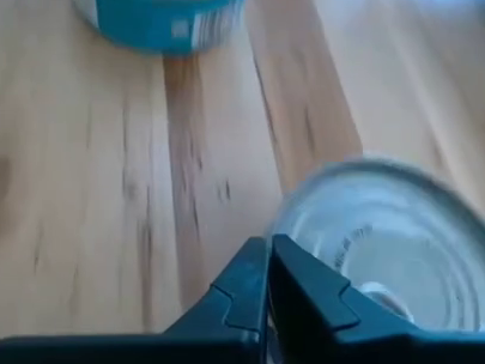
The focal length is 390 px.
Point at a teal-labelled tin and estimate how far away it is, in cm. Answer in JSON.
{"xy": [159, 5], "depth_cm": 15.5}
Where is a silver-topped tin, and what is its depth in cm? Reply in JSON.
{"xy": [402, 258], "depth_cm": 13.4}
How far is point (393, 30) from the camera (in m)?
0.23
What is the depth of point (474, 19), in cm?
25.3
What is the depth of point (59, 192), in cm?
14.0
